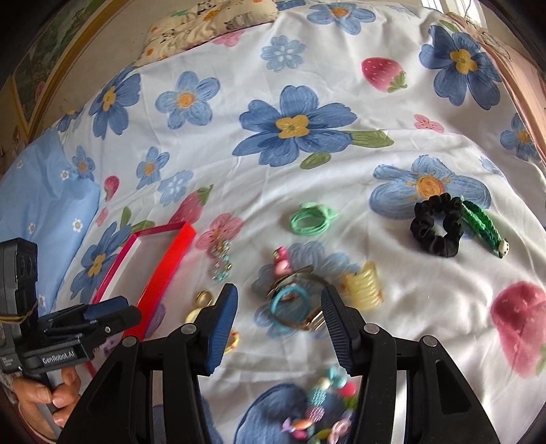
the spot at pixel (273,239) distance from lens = 24.4 cm
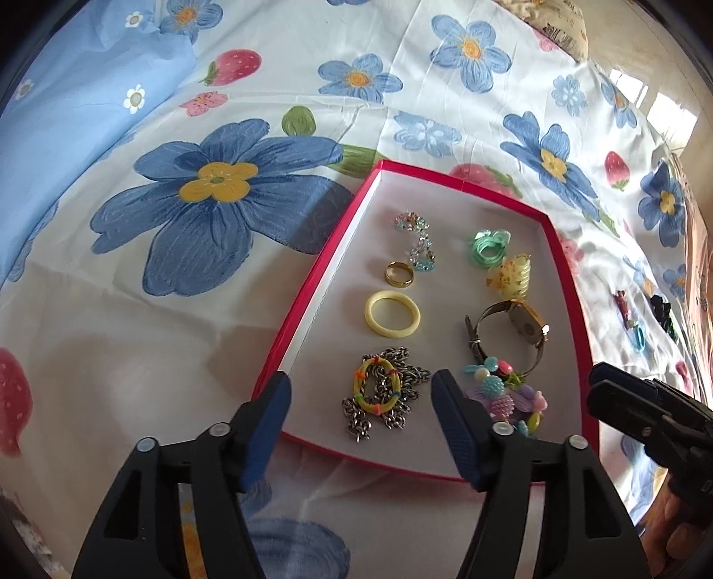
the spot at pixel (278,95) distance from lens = 34.4 cm
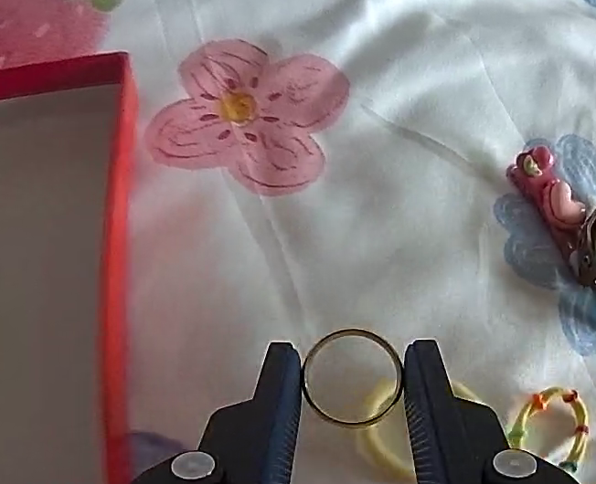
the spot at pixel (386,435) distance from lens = 16.0 cm
